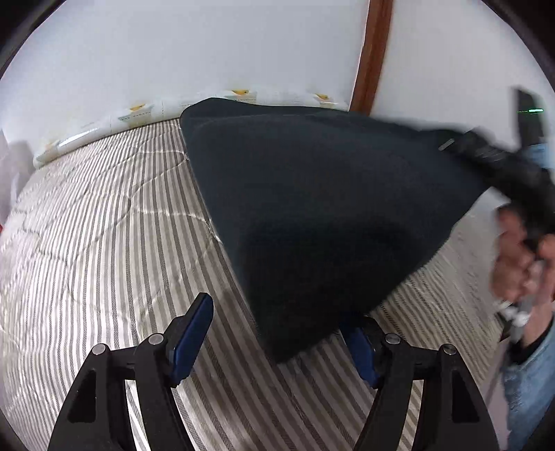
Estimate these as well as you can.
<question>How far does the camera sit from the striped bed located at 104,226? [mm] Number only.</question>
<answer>166</answer>
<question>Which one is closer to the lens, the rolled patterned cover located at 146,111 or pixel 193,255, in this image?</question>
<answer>pixel 193,255</answer>
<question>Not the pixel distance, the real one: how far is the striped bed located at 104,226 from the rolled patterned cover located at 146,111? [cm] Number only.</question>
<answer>34.2</answer>
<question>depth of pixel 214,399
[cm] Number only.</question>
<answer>9.1</answer>
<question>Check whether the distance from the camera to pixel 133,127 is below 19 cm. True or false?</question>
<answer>False</answer>
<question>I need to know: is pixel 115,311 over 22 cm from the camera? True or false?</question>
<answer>False</answer>
